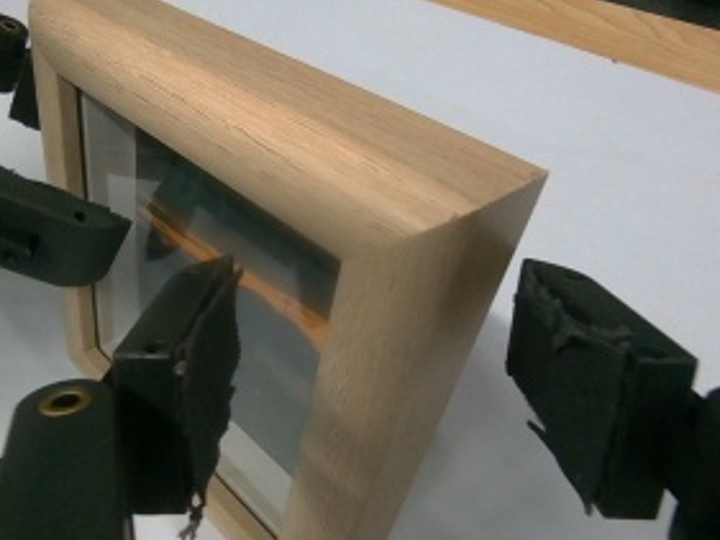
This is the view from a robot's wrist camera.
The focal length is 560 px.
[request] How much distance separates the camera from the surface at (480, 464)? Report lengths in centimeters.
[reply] About 17.1 cm from the camera.
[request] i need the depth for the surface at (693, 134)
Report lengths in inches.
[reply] The surface at (693, 134) sits about 10.3 in away.
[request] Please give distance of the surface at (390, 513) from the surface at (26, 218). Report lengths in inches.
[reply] About 4.0 in, straight-line.
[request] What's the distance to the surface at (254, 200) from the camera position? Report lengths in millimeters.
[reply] Estimated at 81 mm.
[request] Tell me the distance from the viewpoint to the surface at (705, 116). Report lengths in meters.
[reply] 0.269 m.
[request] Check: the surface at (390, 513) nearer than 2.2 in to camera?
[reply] Nope.
